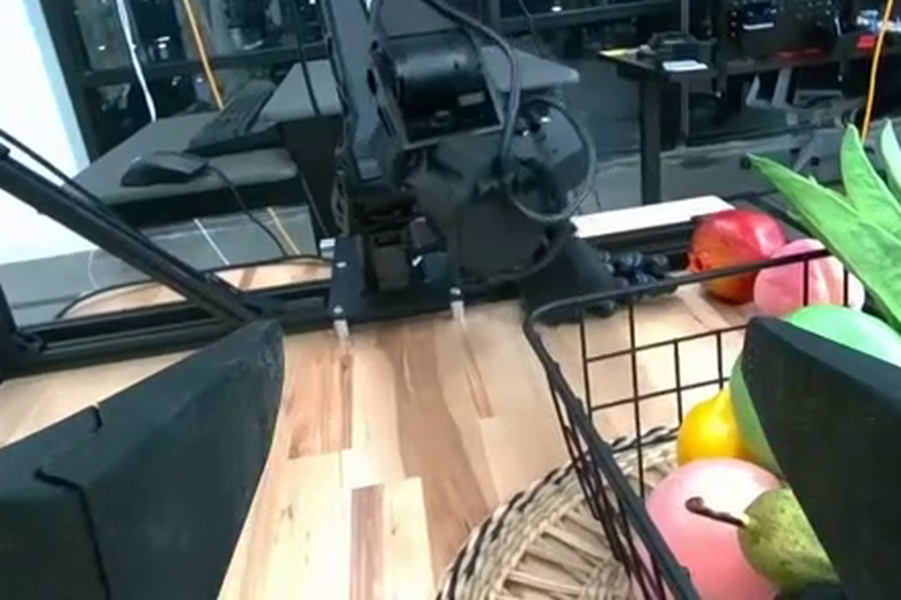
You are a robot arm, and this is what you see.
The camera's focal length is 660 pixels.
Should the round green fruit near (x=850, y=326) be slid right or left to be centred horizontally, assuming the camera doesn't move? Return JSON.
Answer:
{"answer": "left"}
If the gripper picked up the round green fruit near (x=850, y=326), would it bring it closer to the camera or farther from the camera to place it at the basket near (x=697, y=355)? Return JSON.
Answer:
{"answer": "farther"}
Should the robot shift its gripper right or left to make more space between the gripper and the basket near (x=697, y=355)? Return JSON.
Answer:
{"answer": "left"}
